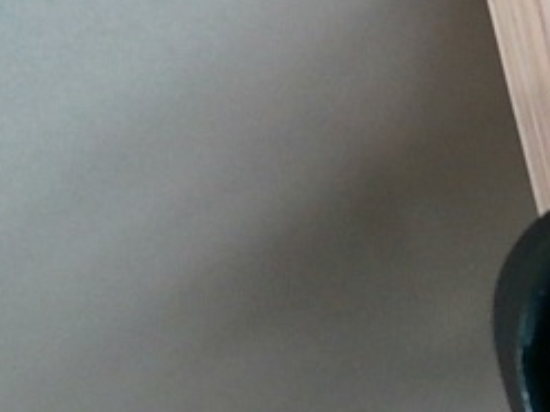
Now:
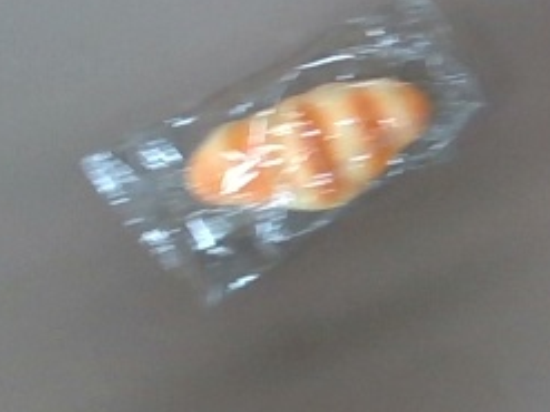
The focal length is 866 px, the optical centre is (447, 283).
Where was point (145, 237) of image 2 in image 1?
out of view
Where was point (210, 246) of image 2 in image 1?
out of view
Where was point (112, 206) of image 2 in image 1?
out of view
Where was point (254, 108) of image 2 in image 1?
out of view
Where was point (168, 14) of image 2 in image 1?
out of view
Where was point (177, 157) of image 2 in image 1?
out of view
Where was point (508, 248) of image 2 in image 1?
out of view
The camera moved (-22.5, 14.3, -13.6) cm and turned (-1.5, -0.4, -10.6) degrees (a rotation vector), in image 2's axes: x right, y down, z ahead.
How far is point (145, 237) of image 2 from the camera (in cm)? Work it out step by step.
Same point in image 1: out of view, so can't triangulate
Depth by eye: about 48.4 cm
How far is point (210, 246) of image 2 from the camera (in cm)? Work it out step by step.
Same point in image 1: out of view, so can't triangulate
Depth by eye: about 49.1 cm
